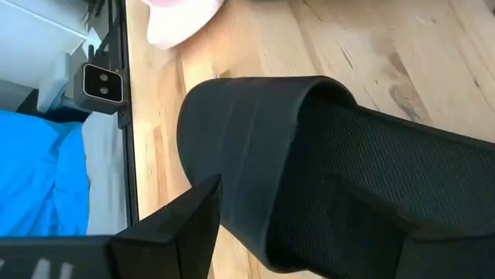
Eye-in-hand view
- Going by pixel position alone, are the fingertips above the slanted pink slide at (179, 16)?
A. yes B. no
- B
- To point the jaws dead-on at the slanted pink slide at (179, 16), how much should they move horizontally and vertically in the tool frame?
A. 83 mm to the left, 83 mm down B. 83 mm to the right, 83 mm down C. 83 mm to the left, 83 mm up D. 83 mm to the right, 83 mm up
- C
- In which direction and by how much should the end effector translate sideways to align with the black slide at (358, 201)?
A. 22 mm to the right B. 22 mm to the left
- A
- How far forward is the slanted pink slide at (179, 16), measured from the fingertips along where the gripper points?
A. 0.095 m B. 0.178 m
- B
